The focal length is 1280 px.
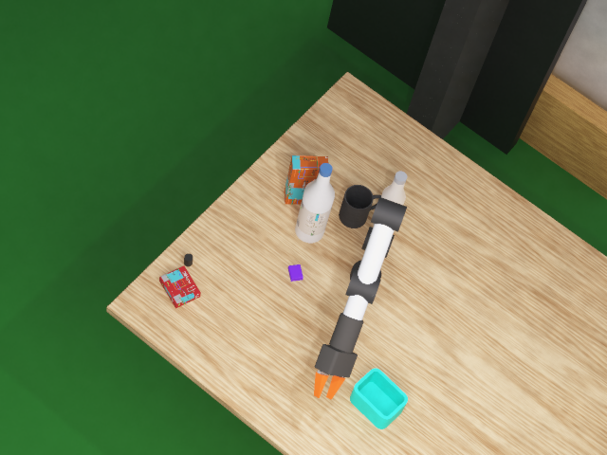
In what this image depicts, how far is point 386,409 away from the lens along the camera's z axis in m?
3.07

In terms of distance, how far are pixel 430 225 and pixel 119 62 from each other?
5.389 feet

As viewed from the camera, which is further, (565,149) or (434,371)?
(565,149)

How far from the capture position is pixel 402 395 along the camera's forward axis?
302.9 centimetres

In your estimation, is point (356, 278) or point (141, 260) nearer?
point (356, 278)

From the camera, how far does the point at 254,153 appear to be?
4.41 metres

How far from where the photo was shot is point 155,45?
4.58m

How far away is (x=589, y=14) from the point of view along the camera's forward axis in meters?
4.18

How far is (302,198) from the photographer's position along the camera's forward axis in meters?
3.30

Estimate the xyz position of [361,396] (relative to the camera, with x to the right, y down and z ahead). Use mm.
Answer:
(138, 400, 3012)

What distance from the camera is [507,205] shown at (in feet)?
11.20

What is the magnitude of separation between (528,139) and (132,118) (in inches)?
55.34

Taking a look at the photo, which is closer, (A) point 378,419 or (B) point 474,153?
(A) point 378,419

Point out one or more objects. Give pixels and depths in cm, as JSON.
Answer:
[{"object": "bin", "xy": [378, 398], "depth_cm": 308.5}, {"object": "box", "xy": [301, 176], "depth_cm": 321.0}]

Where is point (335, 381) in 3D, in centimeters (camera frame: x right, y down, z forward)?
(7.1, 34.5, 286.0)

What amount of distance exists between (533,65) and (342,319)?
164.8 centimetres

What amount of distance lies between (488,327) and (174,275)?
2.625ft

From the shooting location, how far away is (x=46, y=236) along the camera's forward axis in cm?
415.1
